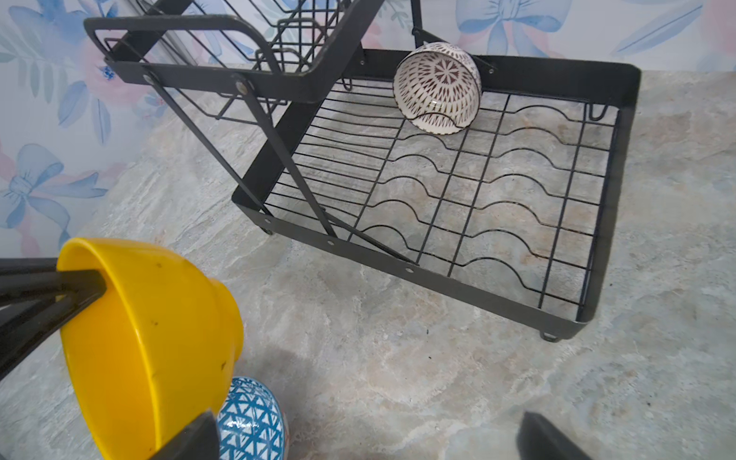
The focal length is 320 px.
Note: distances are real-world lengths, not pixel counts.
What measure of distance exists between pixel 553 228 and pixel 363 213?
0.226m

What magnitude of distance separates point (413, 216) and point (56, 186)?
669 mm

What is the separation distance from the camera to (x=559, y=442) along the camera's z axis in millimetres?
76

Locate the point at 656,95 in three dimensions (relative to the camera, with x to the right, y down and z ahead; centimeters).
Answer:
(35.7, -15.5, 40.1)

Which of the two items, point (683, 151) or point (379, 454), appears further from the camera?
point (683, 151)

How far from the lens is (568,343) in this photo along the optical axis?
11.79 inches

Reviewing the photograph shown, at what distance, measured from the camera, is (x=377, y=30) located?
528mm

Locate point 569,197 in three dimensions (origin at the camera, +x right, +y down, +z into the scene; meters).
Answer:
(0.218, -0.032, 0.345)

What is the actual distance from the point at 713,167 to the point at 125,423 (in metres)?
0.554

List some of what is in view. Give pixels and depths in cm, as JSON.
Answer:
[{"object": "blue bowl", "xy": [249, 447], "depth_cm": 26.0}, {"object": "black dish rack", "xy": [619, 171], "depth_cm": 29.8}, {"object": "yellow bowl", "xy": [146, 348], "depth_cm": 11.3}]

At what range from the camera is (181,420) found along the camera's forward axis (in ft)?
0.393

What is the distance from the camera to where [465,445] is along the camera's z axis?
0.282 metres

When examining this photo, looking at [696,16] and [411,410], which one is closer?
[411,410]

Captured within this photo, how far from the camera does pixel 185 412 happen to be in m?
0.121

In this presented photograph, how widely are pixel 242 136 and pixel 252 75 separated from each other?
1.394 ft

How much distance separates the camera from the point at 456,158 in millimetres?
414

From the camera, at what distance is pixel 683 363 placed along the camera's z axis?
10.65 inches

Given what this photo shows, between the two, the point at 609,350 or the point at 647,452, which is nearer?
the point at 647,452
